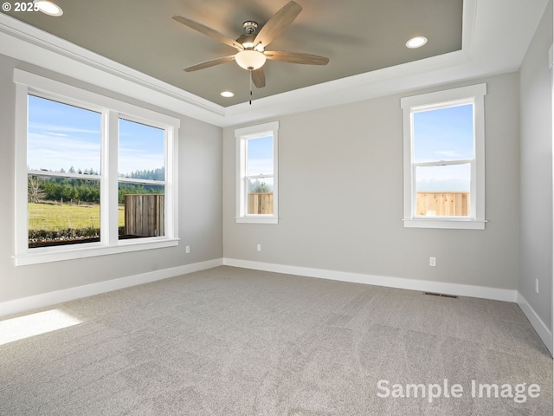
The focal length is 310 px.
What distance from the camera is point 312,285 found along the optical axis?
14.0ft

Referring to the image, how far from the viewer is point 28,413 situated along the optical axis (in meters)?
1.61

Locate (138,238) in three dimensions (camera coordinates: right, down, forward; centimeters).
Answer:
(-207, 46, 455)

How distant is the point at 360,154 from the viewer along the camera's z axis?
4434 mm

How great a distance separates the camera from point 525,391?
71.1 inches

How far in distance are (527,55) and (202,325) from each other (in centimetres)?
408

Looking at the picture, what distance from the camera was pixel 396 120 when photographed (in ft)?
13.6

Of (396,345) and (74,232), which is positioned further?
(74,232)

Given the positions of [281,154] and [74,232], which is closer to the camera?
[74,232]

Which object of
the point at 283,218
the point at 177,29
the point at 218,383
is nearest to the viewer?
the point at 218,383

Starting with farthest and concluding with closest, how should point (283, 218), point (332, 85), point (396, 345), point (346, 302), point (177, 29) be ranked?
1. point (283, 218)
2. point (332, 85)
3. point (346, 302)
4. point (177, 29)
5. point (396, 345)

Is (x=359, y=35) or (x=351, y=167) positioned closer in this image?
(x=359, y=35)

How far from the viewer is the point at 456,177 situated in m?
3.86

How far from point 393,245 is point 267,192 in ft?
7.66

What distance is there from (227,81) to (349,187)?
2.27 m

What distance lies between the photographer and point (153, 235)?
483cm

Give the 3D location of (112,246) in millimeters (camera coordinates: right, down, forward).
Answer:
(-2203, 515, 4078)

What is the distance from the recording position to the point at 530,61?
115 inches

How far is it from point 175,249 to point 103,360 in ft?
9.38

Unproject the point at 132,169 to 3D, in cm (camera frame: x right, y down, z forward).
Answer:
(-212, -56, 447)

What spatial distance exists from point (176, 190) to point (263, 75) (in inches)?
99.0

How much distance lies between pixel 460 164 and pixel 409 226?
3.22 ft

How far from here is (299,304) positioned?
3.43 meters
